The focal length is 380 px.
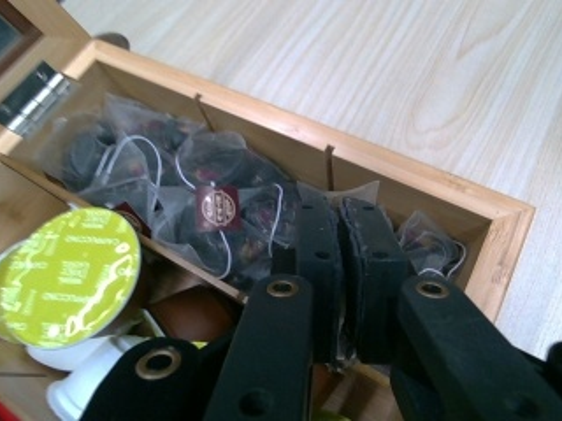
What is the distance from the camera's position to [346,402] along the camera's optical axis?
0.178m

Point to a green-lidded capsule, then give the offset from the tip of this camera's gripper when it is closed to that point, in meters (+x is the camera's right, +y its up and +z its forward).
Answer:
[62,274], offset (-0.095, -0.016, 0.030)

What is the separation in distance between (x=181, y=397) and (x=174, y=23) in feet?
1.116

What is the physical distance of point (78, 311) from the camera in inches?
5.34

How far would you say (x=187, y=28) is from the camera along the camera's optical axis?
32.3cm

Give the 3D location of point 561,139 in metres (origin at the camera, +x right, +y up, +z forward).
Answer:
(0.173, 0.044, 0.224)

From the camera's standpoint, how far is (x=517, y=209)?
5.29 inches

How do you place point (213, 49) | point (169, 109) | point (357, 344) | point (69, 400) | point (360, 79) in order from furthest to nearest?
point (213, 49), point (360, 79), point (169, 109), point (69, 400), point (357, 344)

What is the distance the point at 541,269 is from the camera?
0.195 meters

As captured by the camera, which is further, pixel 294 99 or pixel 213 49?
pixel 213 49

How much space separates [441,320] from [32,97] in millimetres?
220

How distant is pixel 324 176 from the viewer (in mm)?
175

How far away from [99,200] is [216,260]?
0.215 feet

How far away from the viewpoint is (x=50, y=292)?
0.141 metres

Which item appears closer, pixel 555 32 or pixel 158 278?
pixel 158 278

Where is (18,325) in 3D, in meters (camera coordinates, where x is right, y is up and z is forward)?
(-0.092, -0.040, 0.138)

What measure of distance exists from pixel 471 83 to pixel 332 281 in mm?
233

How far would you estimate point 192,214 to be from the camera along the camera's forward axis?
0.566ft
